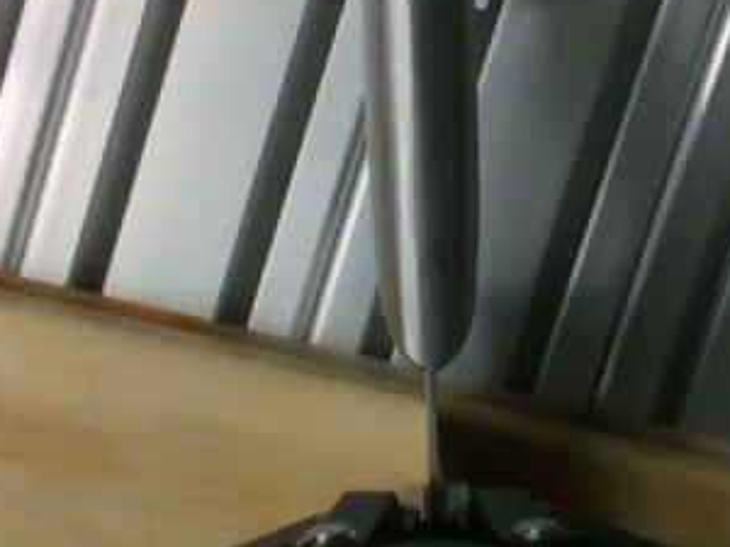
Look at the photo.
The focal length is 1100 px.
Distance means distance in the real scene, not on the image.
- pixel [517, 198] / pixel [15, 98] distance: 5.3 inches
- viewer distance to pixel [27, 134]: 11.7 inches
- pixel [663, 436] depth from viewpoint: 11.5 inches
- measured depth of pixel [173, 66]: 11.4 inches
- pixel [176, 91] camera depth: 11.5 inches
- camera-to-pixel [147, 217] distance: 11.7 inches
